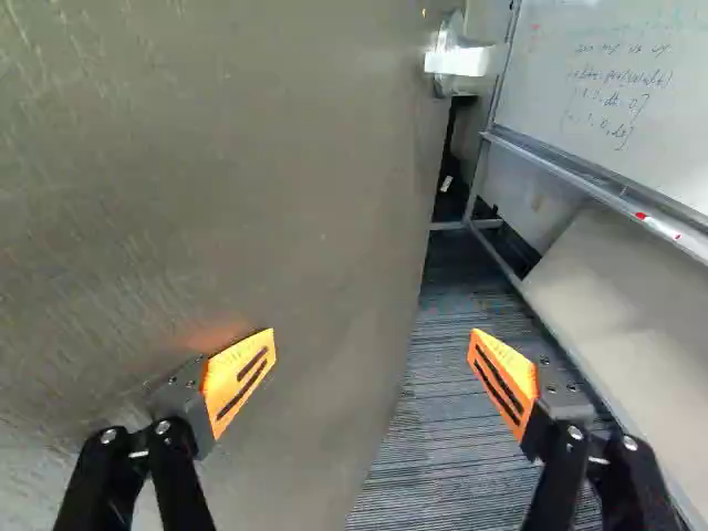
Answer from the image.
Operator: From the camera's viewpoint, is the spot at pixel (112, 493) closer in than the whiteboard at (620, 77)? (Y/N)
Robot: Y
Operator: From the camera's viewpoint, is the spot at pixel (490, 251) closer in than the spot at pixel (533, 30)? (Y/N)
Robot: N
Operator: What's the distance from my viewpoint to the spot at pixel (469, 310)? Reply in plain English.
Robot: It's roughly 1.33 meters from the lens.
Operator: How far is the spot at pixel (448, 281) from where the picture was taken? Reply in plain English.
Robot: Roughly 1.51 meters from the viewpoint.
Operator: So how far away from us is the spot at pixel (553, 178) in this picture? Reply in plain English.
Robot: Depth: 1.39 meters.
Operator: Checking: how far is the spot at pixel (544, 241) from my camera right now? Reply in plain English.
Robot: Roughly 1.49 meters from the viewpoint.
